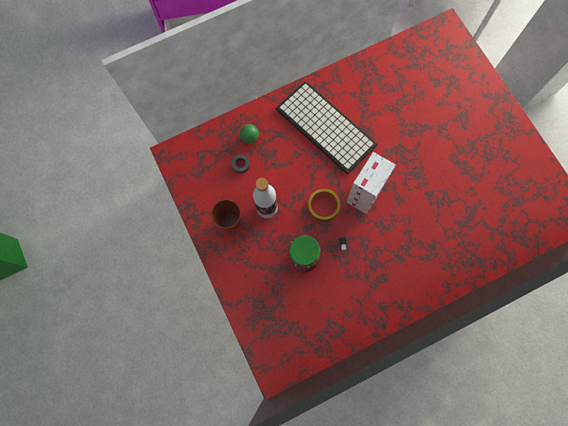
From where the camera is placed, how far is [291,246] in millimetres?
1270

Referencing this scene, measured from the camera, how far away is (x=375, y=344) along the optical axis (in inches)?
48.88

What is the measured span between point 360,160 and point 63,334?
62.69 inches

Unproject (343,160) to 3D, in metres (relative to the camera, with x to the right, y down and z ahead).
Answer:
(0.176, -0.153, 1.433)

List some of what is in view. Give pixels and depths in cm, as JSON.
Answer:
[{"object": "cup", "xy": [226, 215], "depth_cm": 141.3}, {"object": "jar", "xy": [304, 253], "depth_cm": 126.4}, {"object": "box", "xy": [370, 182], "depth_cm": 124.3}]

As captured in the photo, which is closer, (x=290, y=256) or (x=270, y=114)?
(x=290, y=256)

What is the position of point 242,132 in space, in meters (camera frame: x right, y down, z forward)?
(-0.121, -0.236, 1.428)

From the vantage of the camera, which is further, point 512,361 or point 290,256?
point 512,361

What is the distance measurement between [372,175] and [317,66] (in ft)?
3.102

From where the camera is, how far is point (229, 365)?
214.2cm

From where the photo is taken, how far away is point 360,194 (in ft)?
4.223

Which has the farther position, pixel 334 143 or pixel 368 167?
pixel 334 143

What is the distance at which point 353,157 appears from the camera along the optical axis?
1.438 metres

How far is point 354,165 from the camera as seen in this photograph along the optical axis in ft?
4.697

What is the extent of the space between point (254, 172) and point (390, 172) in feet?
1.349

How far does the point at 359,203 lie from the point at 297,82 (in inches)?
17.53

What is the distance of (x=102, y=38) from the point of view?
2576mm

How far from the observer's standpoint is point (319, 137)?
1454mm
